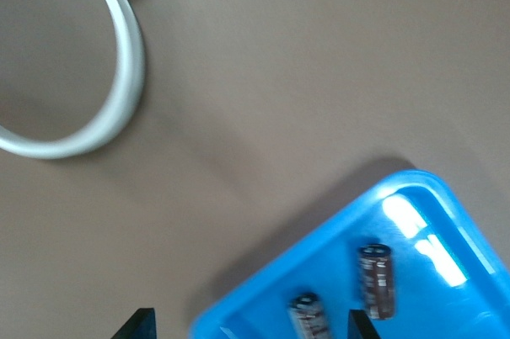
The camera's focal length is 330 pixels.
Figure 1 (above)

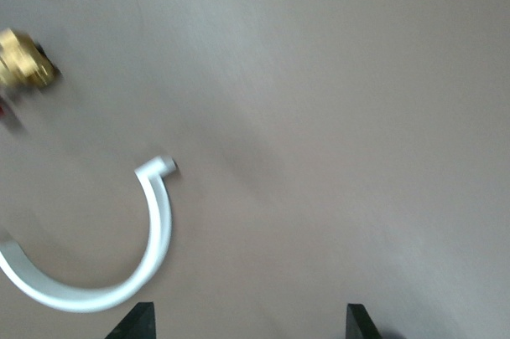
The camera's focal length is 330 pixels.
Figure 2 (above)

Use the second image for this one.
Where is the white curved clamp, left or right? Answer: left
